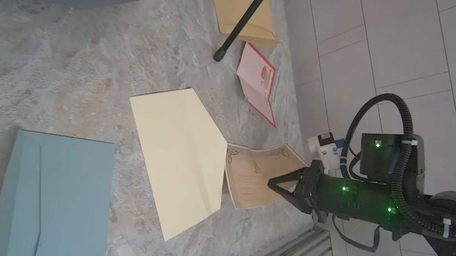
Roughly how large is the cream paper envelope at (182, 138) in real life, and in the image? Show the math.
True size ≈ 21.9 cm
Edges: (171, 91), (202, 220)
Size in the image = √((202 - 171)² + (220 - 91)²) = 133 px
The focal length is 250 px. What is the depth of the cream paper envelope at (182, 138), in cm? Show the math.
Distance from the camera = focal length · true size / size in the image = 250 · 21.9 / 133 = 41.2 cm
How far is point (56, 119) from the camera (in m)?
0.320
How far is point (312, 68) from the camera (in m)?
0.744
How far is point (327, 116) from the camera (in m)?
0.719
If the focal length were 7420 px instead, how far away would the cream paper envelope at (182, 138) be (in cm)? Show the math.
Distance from the camera = focal length · true size / size in the image = 7420 · 21.9 / 133 = 1221.8 cm
